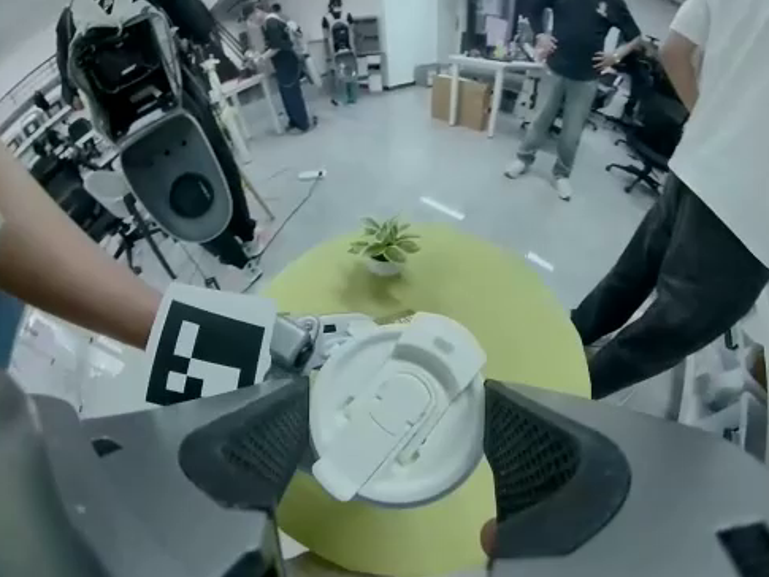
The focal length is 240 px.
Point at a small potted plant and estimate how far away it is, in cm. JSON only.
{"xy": [386, 243], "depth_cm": 34.0}
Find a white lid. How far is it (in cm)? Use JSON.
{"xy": [395, 400], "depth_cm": 9.2}
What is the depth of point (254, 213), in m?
1.55
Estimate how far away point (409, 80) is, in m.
3.78
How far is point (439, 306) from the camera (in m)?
0.34
